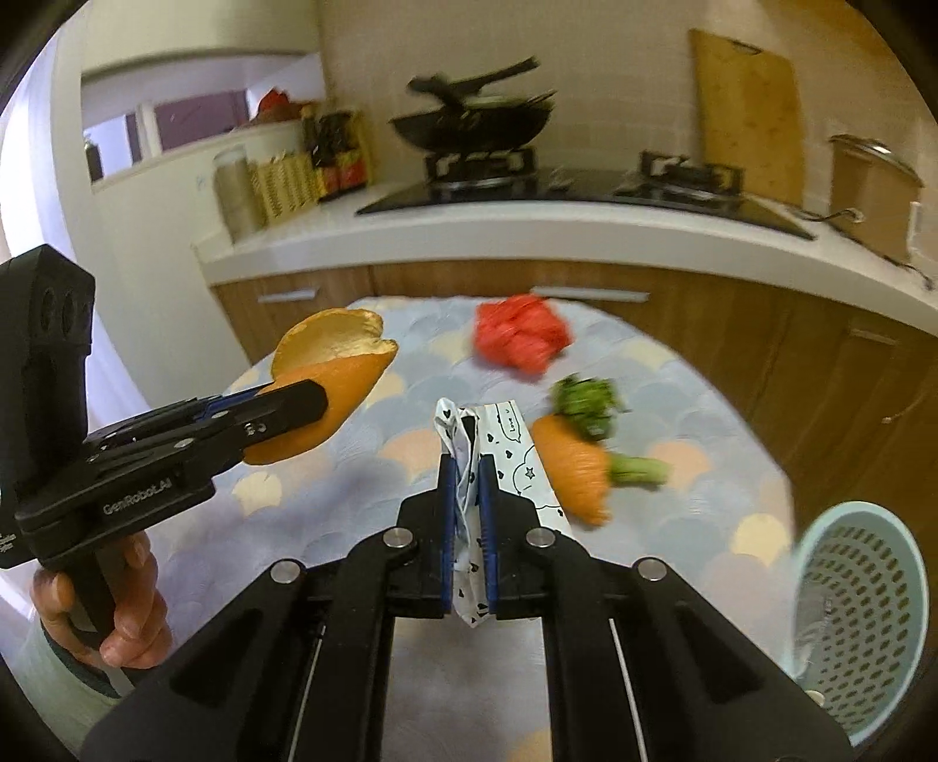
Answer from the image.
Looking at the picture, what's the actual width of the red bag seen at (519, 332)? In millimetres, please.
approx. 89 millimetres
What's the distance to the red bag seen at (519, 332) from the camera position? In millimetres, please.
approx. 314 millimetres
